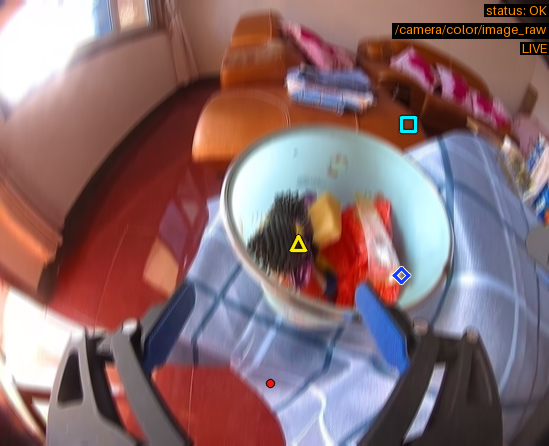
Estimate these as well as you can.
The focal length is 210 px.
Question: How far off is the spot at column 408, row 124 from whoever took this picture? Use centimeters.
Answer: 69.6cm

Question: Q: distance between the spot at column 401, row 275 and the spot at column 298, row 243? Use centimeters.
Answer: 10.7cm

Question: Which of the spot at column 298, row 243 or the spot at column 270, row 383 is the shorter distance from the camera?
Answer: the spot at column 298, row 243

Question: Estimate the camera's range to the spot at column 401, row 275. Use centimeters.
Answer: 16.0cm

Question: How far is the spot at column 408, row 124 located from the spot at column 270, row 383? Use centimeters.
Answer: 100.5cm

